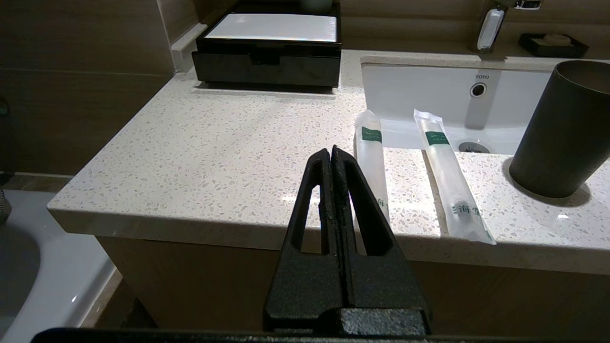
Between the tabletop at <214, 157> and the dark cup at <557, 133>, the object deeper in the scene is the tabletop.
The depth offset of the point at <515, 124> relative to the box at <269, 53> is 0.180m.
